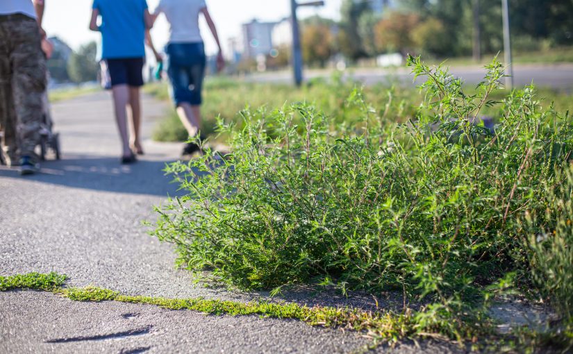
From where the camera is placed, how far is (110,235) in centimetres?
391

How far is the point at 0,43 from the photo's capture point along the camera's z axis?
558 centimetres

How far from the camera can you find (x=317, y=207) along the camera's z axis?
2.80 meters

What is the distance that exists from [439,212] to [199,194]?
3.67 feet

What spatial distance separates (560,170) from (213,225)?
1567 millimetres

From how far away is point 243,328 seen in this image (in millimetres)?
2416

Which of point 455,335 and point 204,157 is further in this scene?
point 204,157

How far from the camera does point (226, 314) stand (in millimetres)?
2584

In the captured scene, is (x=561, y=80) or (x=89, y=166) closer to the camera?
(x=89, y=166)

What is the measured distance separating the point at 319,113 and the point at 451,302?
1203mm

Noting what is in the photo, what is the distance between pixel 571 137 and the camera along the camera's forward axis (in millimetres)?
2732

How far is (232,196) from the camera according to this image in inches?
115

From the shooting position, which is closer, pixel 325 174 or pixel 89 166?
pixel 325 174

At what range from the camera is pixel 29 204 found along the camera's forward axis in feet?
15.2

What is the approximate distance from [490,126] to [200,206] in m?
2.77

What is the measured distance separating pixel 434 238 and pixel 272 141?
1.00 metres

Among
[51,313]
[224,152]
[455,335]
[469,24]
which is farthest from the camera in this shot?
[469,24]

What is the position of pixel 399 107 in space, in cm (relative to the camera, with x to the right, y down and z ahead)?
(76, -47, 398)

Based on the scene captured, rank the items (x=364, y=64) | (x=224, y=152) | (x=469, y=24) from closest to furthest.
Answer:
1. (x=224, y=152)
2. (x=469, y=24)
3. (x=364, y=64)

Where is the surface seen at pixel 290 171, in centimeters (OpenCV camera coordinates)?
(2, -2, 283)

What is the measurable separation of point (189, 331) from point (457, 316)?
1065mm

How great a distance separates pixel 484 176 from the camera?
254 cm

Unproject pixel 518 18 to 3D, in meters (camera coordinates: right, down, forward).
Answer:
(19.83, -13.57, 50.44)
